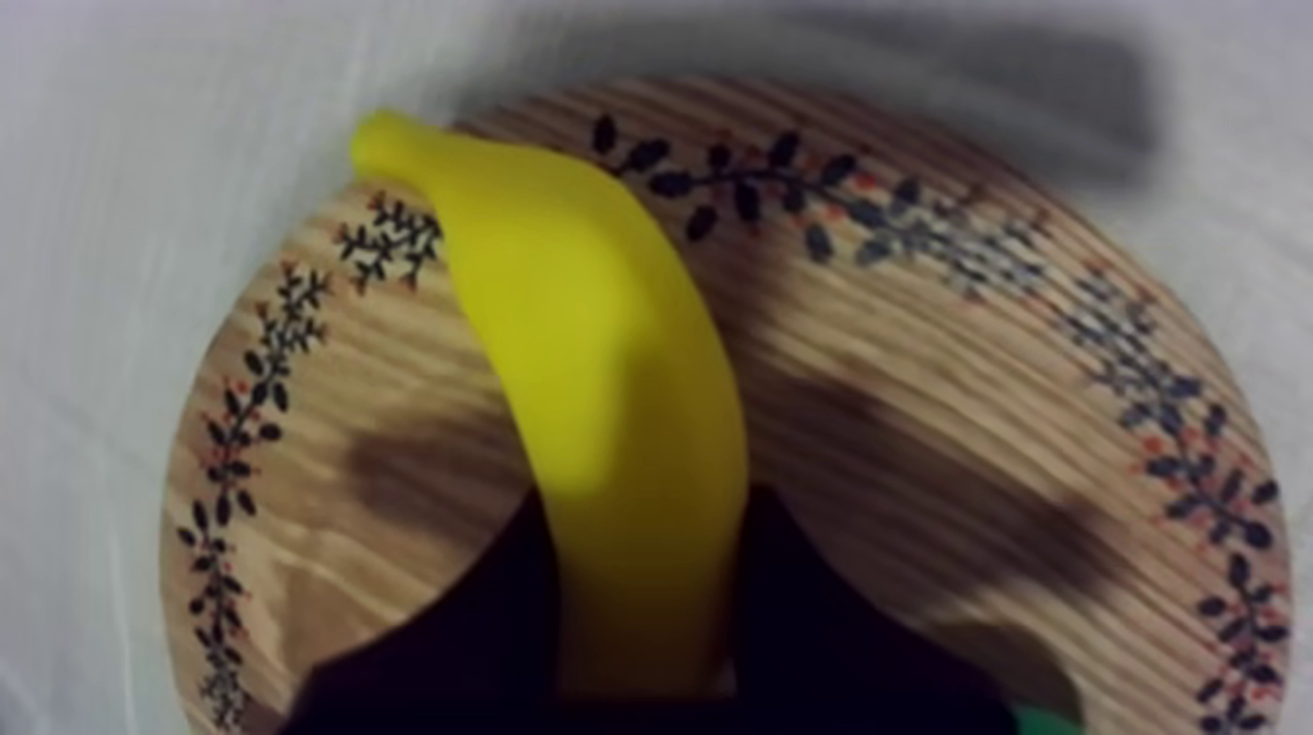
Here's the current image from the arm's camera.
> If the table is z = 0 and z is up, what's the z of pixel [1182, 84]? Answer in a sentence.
Its height is 0.0 cm.
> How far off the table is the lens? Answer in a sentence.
It's 15.2 cm up.
